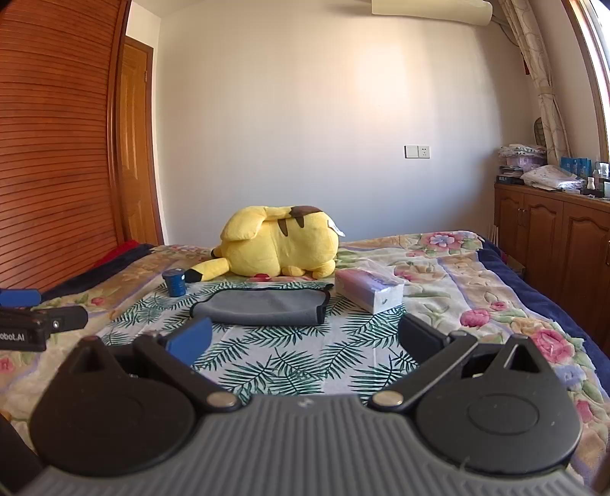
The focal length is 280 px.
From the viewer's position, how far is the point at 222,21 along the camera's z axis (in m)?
1.579

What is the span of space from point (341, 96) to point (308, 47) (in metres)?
0.444

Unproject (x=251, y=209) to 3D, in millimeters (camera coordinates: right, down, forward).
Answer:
(-180, -133, 898)

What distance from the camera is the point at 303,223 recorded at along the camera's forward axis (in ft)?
2.870

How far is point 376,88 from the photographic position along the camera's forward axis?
5.256 feet

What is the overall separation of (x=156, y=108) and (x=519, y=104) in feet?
9.182

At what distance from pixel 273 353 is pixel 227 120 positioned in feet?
5.919

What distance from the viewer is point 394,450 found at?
40 millimetres

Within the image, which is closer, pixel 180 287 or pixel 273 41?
pixel 180 287

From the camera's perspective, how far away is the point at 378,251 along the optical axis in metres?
1.043

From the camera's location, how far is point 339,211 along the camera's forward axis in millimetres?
1866

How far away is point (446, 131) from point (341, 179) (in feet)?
2.650

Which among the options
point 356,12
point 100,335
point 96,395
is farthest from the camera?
point 356,12

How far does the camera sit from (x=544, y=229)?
1078 millimetres

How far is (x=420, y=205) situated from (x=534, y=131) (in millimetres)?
1121

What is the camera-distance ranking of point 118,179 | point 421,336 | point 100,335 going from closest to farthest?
point 421,336 → point 100,335 → point 118,179

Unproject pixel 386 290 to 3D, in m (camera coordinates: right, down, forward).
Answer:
(0.166, 0.083, 0.571)

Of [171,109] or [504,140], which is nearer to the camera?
[504,140]

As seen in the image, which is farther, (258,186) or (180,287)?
(258,186)

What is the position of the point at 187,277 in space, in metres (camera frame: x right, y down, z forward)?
(-0.366, 0.083, 0.807)

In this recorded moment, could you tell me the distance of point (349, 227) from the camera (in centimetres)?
188.2

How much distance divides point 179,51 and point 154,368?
2.498m

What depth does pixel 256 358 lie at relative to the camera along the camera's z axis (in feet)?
1.471
